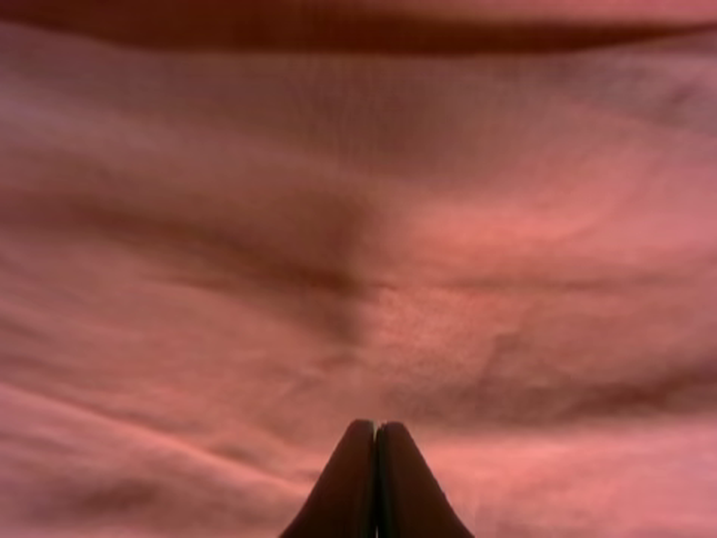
(1) Please tell me the depth of point (263, 274) as seen from the camera. Use centimeters. Just the number.
Solution: 11.3
(2) How far are point (105, 281) and point (251, 165) from each other? Use centimeters. Just the number.
Solution: 4.8
(3) Point (617, 247) is how far from point (660, 516)? Use centimeters. Just the number.
Solution: 7.1
(4) How distant is point (263, 274) from point (532, 375)? Use centimeters. Just the number.
Solution: 6.7
(5) Checking: how far is point (617, 247) from my camera right now? Use centimeters. Just the number.
Solution: 10.0
